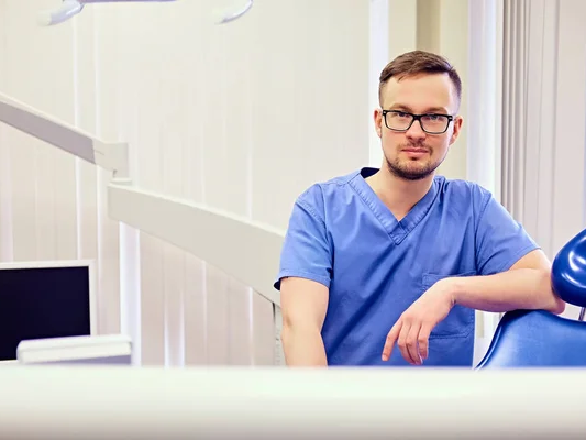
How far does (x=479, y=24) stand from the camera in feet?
7.76

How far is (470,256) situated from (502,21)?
1277 millimetres

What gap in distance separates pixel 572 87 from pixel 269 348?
1.55 meters

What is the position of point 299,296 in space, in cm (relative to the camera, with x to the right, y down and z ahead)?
(1, 14, 112)

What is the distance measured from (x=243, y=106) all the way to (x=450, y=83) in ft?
4.93

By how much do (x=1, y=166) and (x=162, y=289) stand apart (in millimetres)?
803

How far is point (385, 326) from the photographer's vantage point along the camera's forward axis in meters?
1.24

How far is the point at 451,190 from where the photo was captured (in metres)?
1.32

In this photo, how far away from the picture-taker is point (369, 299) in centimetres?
124

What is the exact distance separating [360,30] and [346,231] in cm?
165

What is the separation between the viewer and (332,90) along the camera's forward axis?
8.72 ft

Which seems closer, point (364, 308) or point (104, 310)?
point (364, 308)

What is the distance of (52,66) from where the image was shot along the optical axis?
8.06ft

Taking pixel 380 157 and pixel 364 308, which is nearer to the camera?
pixel 364 308

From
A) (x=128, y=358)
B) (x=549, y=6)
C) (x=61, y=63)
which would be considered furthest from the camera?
(x=61, y=63)

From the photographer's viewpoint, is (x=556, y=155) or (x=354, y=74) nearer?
(x=556, y=155)

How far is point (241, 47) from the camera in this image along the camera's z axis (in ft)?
8.43

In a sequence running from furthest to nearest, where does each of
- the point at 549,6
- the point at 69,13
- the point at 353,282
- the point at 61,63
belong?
the point at 61,63
the point at 549,6
the point at 69,13
the point at 353,282

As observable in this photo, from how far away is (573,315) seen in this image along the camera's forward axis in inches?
80.2

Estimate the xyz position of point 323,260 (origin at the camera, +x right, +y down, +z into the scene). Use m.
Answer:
(0.06, 0.08, 1.19)

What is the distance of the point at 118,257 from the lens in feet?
8.51

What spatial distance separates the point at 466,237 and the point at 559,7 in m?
1.13

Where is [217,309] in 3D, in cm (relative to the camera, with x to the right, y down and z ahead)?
(-32, 38, 264)
